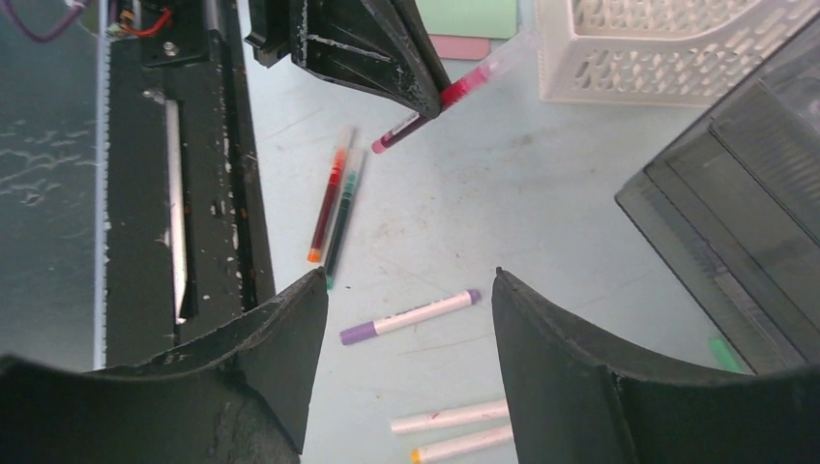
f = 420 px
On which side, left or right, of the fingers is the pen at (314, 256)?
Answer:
left
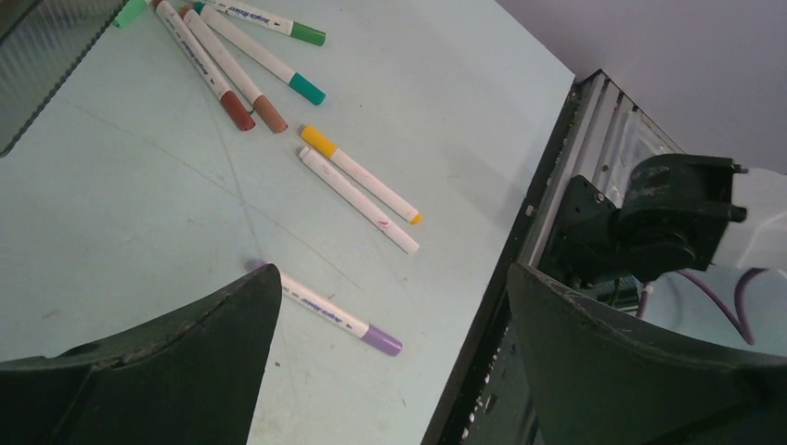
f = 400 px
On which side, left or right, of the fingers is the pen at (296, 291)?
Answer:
left
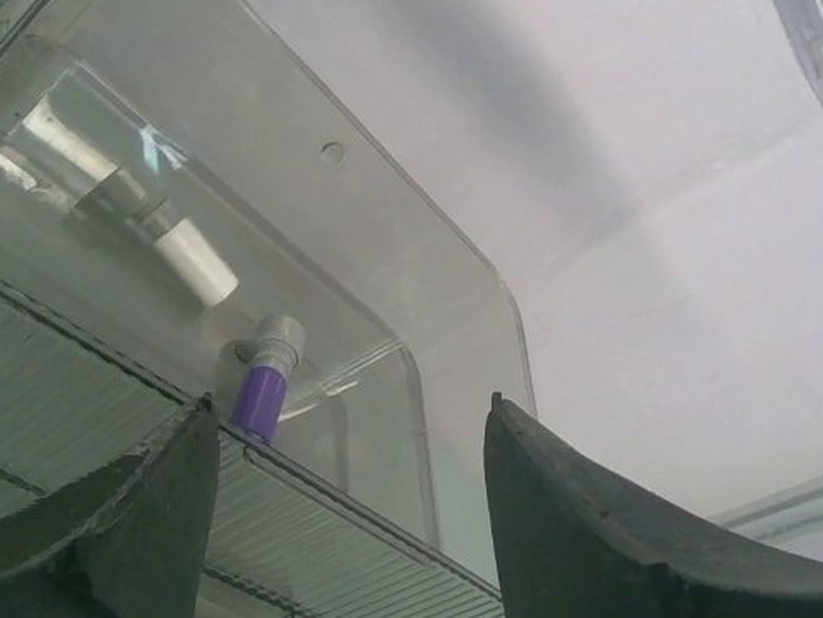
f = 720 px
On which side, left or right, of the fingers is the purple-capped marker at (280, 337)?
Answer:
left
